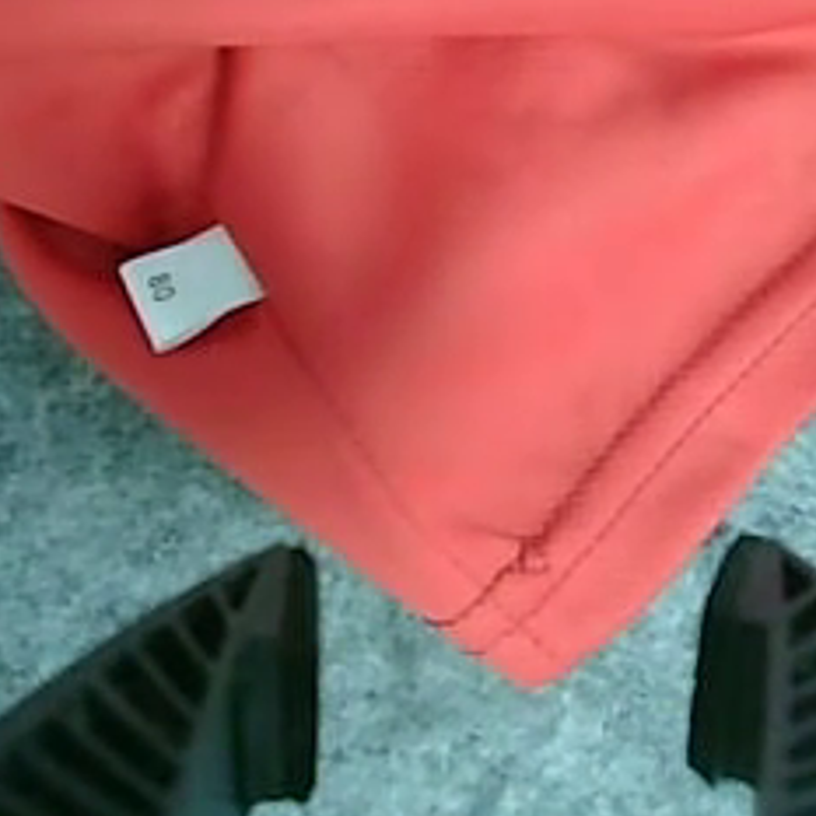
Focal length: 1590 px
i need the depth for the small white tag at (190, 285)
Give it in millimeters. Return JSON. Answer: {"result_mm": 194}
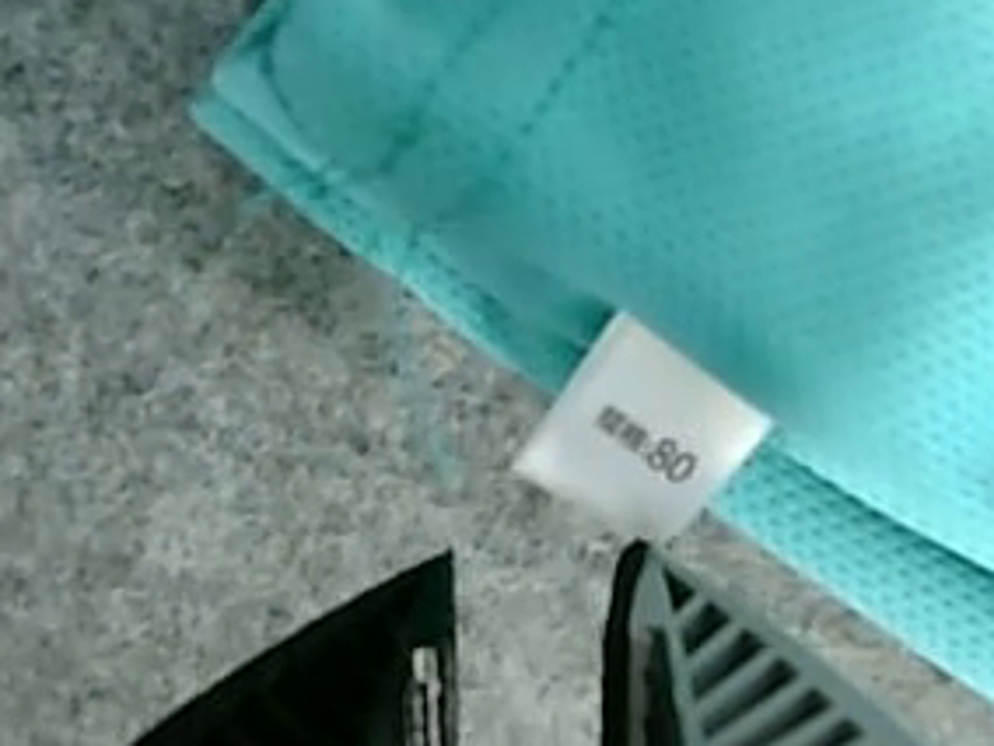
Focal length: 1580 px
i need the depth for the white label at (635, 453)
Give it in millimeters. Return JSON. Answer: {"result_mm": 130}
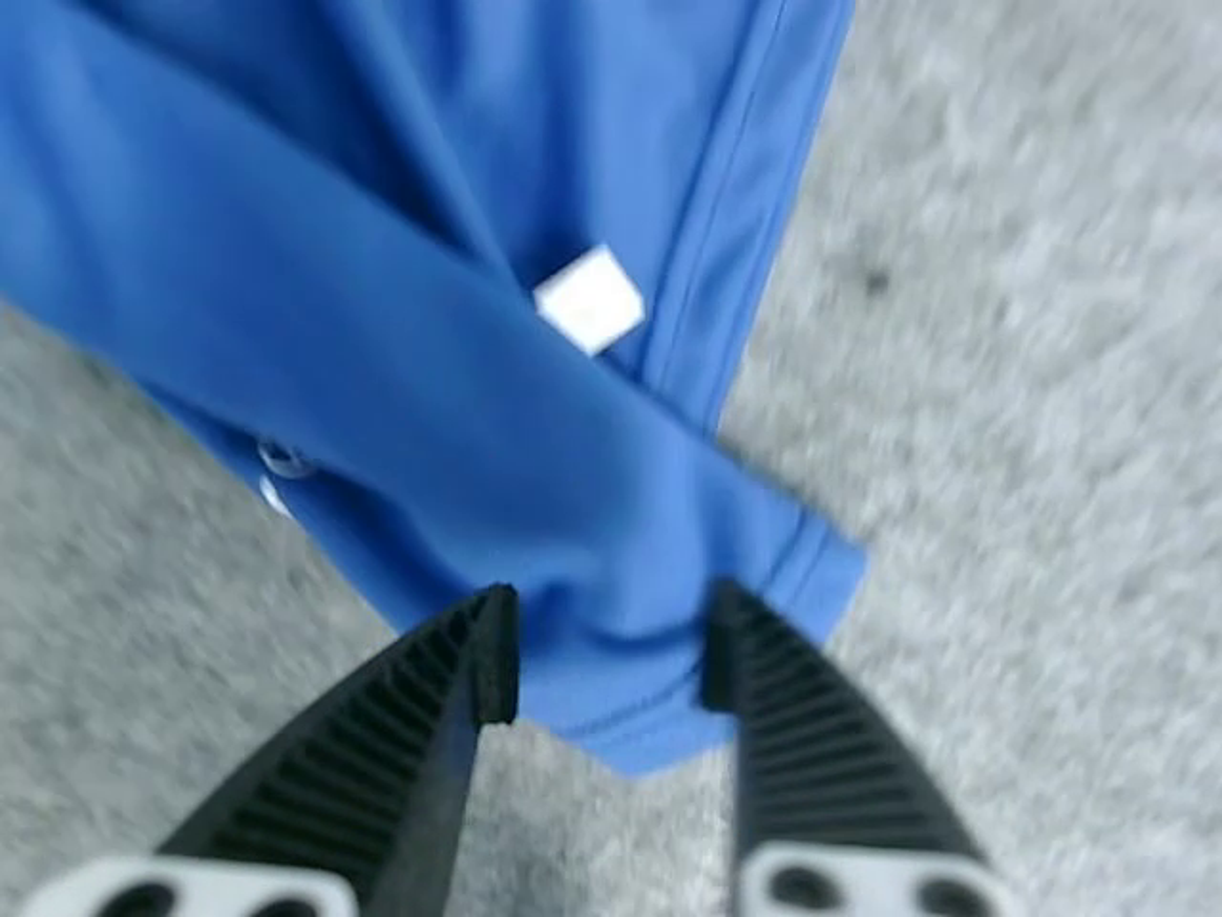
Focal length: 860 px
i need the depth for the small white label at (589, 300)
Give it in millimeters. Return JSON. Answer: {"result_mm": 184}
